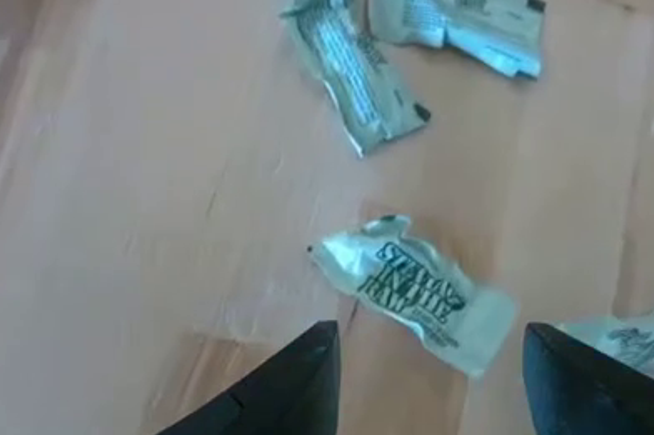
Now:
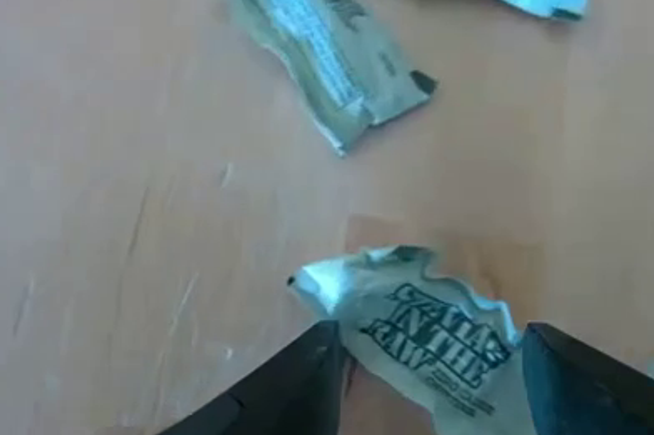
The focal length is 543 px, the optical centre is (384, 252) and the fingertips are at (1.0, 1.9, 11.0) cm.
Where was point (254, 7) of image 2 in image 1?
[312, 50]
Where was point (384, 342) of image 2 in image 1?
[376, 296]
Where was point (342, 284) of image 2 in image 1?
[346, 248]
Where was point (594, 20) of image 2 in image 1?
[545, 81]
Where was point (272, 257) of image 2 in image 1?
[306, 225]
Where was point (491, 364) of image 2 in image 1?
[451, 306]
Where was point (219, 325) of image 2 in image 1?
[264, 269]
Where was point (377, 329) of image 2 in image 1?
[370, 286]
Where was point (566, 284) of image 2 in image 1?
[510, 262]
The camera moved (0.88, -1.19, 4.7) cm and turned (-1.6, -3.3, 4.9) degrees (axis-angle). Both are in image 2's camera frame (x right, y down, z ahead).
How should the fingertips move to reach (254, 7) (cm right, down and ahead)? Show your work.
Match in image 1: (312, 50)
Lens distortion: small
Without the rotation = (312, 50) rotated by (1.6, 3.3, -4.9) degrees = (325, 40)
Disparity in x = 325 - 254 = 71 px
Pixels from centre = 325 - 384 = -59 px
Depth = (focal length × move right - pixels from centre × move ahead) / disparity = (543 × 0.88 - (-59) × 4.7) / 71 = (477.84 - (-277.3)) / 71 = 755.14 / 71 = 10.6 cm
Right of the camera = (x - centre x) × depth / focal length = (254 - 384) × 10.6 / 543 = -2.5 cm
Down from the camera = (y - centre y) × depth / focal length = (7 - 252) × 10.6 / 543 = -4.8 cm
From the fingertips = (right, down, depth) - fingertips = (-2.5, -4.8, 10.6) - (1.0, 1.9, 11.0) = (-3.5, -6.7, -0.4) cm
Would closing now pinch that exact spot? no
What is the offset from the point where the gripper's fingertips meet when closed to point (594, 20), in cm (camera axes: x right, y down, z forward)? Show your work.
Match in image 1: (545, 81)
Lens distortion: small
Without the rotation = (545, 81) rotated by (1.6, 3.3, -4.9) degrees = (565, 46)
Disparity in x = 565 - 594 = -29 px
Pixels from centre = 565 - 384 = 181 px
Depth = (focal length × move right - pixels from centre × move ahead) / disparity = (543 × 0.88 - 181 × 4.7) / (-29) = (477.84 - 850.7) / (-29) = -372.86 / (-29) = 12.9 cm
Right of the camera = (x - centre x) × depth / focal length = (594 - 384) × 12.9 / 543 = 5.0 cm
Down from the camera = (y - centre y) × depth / focal length = (20 - 252) × 12.9 / 543 = -5.5 cm
From the fingertips = (right, down, depth) - fingertips = (5.0, -5.5, 12.9) - (1.0, 1.9, 11.0) = (4.0, -7.4, 1.9) cm
Would closing now pinch that exact spot? no
